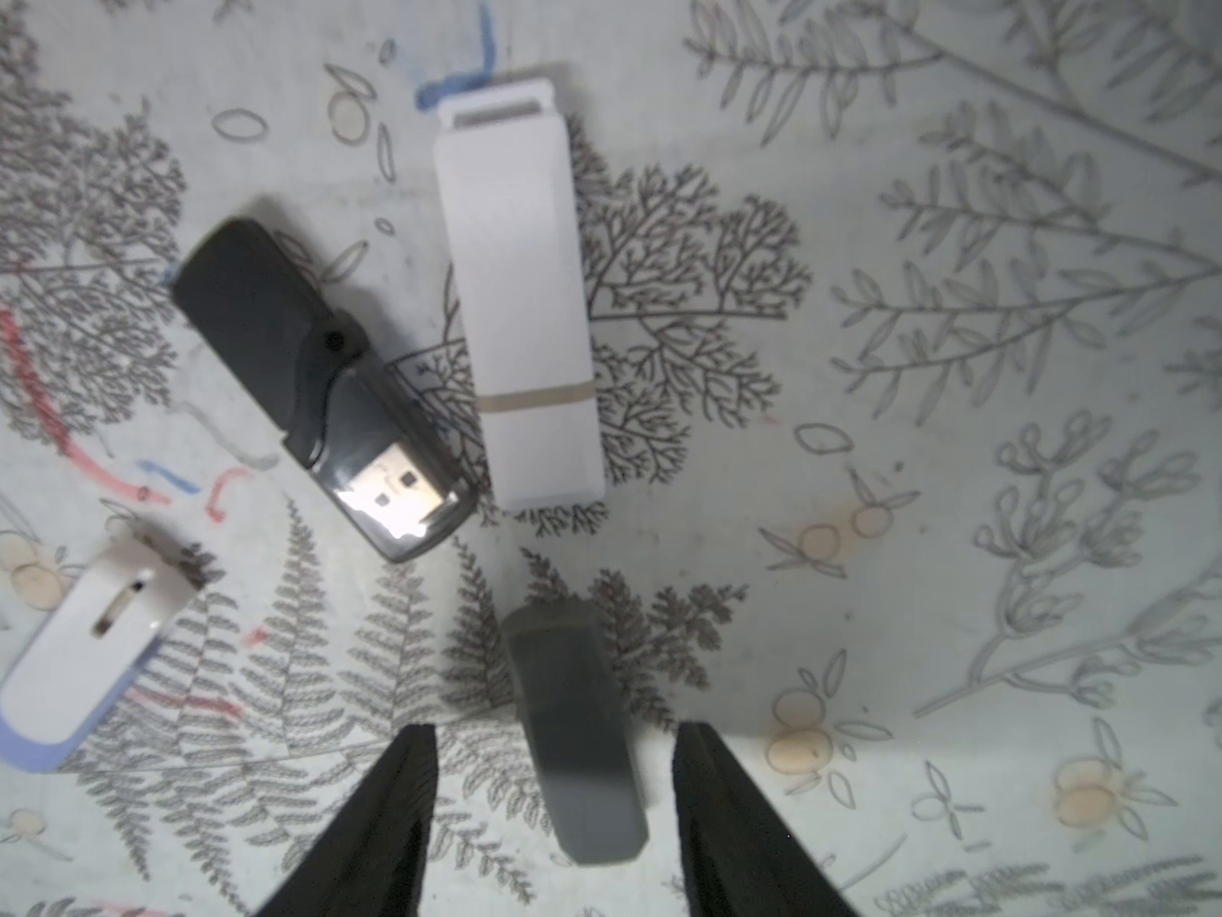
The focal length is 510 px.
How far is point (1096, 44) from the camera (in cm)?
6.6
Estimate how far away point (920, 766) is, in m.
0.102
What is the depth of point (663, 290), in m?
0.079
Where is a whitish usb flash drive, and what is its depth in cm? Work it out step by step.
Location: (503, 163)
Opposite edges: (460, 303), (582, 287)
Size in the image = √((582 − 460)² + (303 − 287)²) = 123 px
Physical size ≈ 1.8 cm
Distance = focal length × physical size ÷ size in the image = 510 × 1.8 ÷ 123 = 7.5 cm
